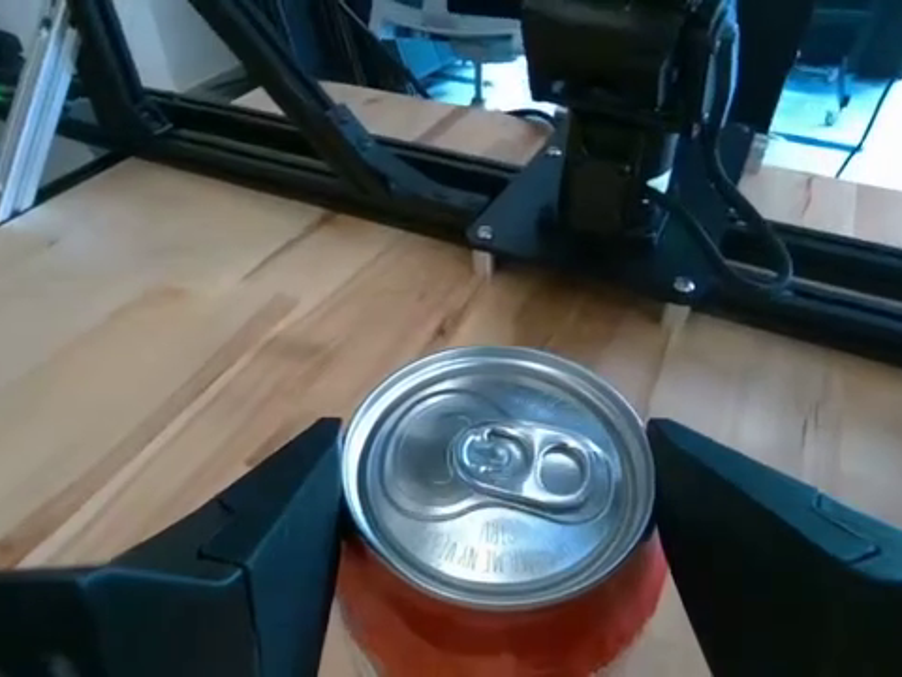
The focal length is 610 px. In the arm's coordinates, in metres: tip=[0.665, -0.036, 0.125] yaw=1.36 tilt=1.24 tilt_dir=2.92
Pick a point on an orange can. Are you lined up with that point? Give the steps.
Orange can: at (497, 499)
Going straight down, the gripper lands at: (510, 444)
Offset right in the image ~ -0.004 m
Offset up in the image ~ -0.016 m
Image right, in the arm's axes = (cos(yaw), sin(yaw)) = (cos(1.36), sin(1.36)) = (0.209, 0.978)
Image up, in the arm's axes = (-sin(yaw), cos(yaw)) = (-0.978, 0.209)
Move = offset right * image right + offset up * image up = -0.004 * (0.209, 0.978) + (-0.016) * (-0.978, 0.209) = (0.015, -0.007) m
Target = tip + move = (0.665, -0.036) + (0.015, -0.007) = (0.680, -0.043) m
Length of the move = sqrt(0.015**2 + (-0.007)**2) = 0.017 m
Lined up (within 0.02 m)? 0.017 < 0.02, so yes
